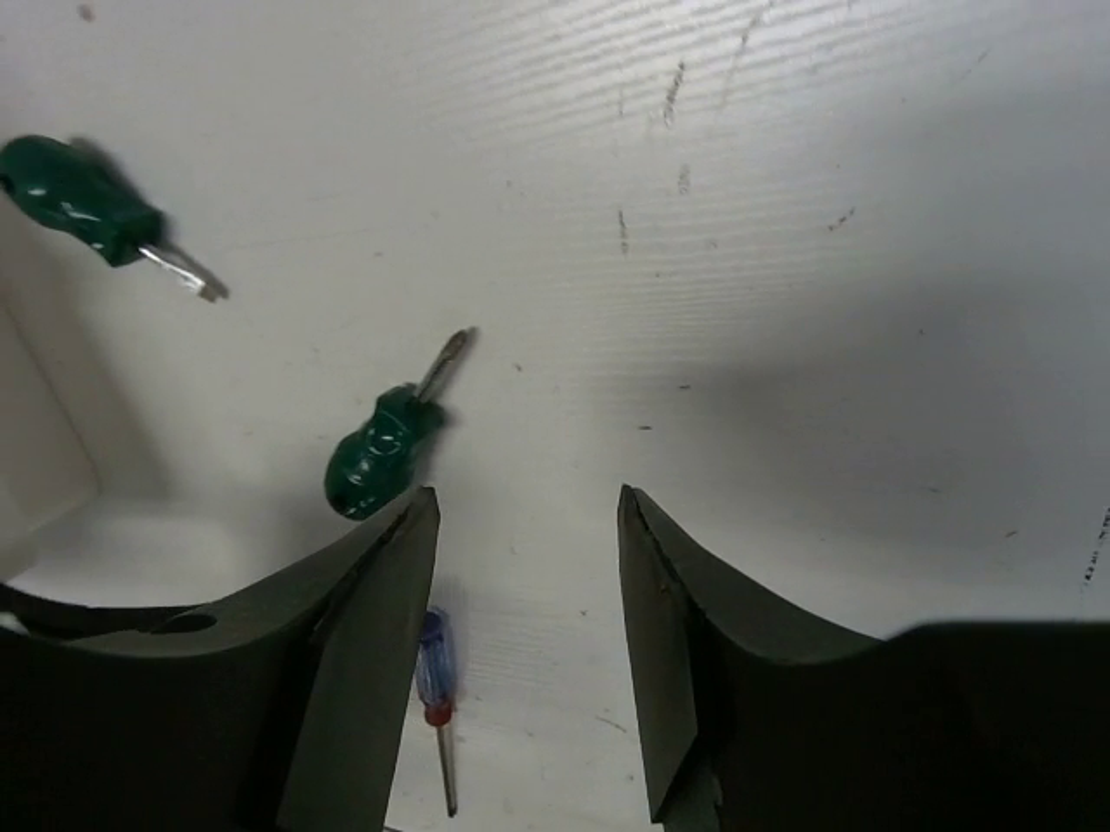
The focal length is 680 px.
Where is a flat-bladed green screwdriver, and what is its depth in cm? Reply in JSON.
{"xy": [80, 193], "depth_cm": 27.1}
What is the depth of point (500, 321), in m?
0.248
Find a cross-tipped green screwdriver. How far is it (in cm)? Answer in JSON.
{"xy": [378, 460], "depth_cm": 26.5}
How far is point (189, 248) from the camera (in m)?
0.291
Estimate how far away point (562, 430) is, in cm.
25.9
